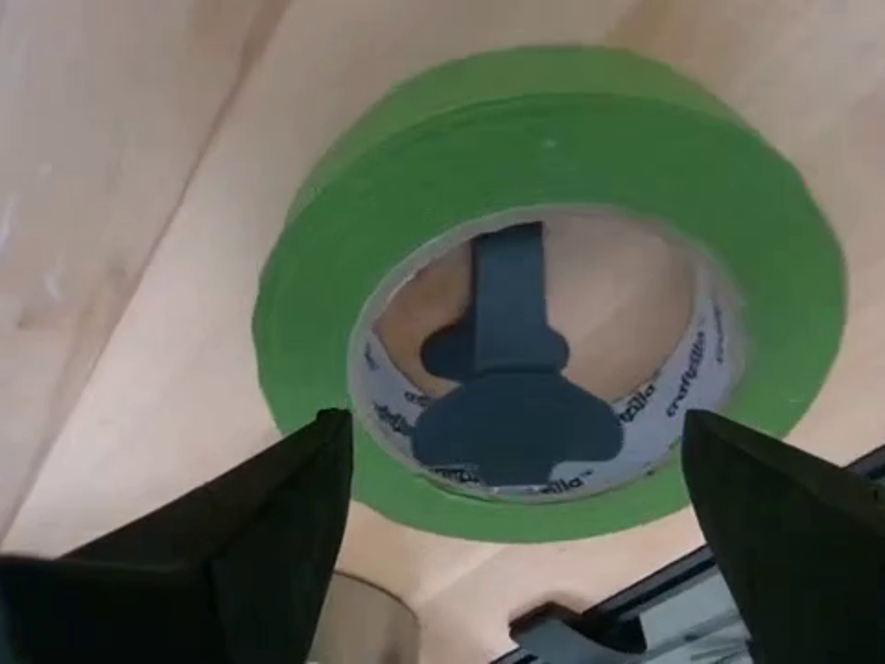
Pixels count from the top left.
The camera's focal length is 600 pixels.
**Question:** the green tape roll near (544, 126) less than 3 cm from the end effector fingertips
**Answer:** no

